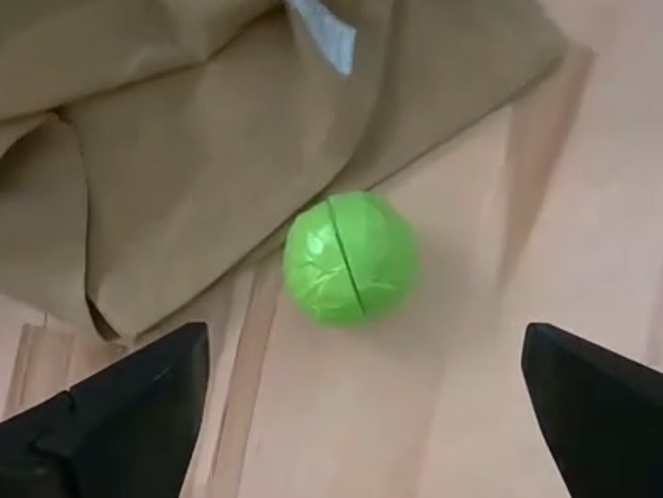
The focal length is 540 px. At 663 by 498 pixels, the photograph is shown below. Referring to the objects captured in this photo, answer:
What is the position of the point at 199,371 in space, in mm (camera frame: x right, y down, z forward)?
(-24, 22, 99)

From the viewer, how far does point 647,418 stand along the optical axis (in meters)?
0.073

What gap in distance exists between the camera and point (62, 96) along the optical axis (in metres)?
0.203

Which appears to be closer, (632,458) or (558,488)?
(632,458)

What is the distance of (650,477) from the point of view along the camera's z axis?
0.072m

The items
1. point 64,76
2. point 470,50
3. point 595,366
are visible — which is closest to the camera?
point 595,366

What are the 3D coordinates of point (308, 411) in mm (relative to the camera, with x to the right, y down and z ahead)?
(-10, 71, 234)

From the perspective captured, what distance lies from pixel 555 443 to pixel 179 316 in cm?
16.7

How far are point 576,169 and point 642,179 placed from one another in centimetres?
3.2

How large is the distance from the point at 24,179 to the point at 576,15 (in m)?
0.251

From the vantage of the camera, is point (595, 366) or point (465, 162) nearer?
point (595, 366)

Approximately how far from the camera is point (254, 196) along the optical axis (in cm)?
22.8

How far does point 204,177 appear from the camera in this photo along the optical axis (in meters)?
0.227

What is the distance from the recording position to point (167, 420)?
8.3 cm

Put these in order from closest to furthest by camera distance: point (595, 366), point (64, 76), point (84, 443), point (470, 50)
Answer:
point (84, 443)
point (595, 366)
point (64, 76)
point (470, 50)

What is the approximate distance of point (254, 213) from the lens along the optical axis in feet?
0.748

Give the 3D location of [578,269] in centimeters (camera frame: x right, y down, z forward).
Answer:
(11.3, 1.0, 24.7)

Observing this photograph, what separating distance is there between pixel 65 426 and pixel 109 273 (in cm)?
16.6

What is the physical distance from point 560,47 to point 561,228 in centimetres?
8.2

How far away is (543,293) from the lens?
9.64 inches

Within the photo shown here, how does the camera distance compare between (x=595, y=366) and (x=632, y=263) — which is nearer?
(x=595, y=366)

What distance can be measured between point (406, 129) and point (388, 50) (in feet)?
0.113

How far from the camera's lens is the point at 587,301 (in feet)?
0.809
